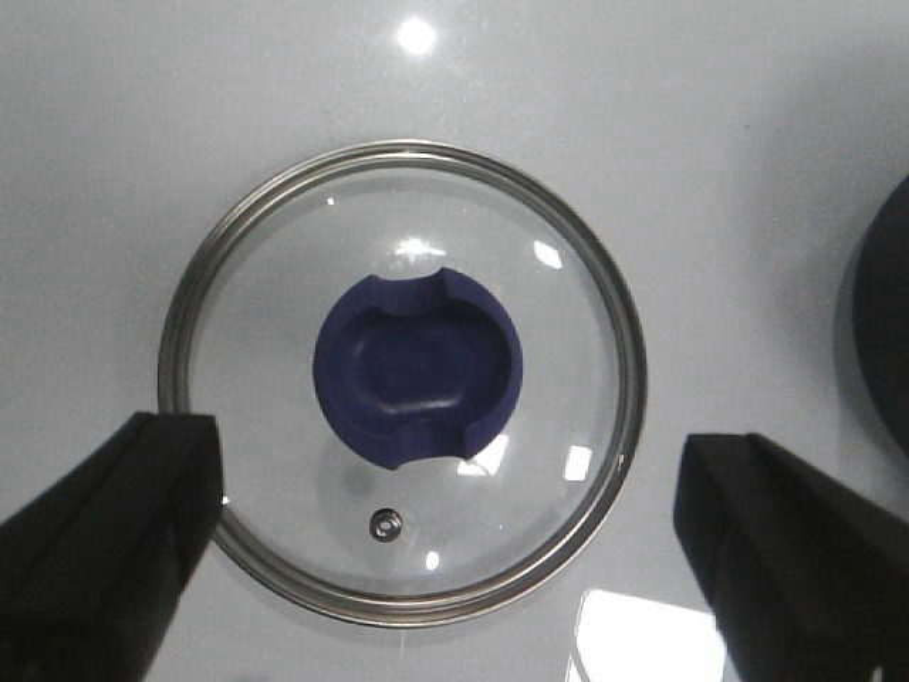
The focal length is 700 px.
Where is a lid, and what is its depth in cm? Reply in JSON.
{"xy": [402, 330], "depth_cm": 20.9}
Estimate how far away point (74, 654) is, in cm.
6.6
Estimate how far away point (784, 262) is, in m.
0.275
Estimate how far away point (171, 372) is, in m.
0.244
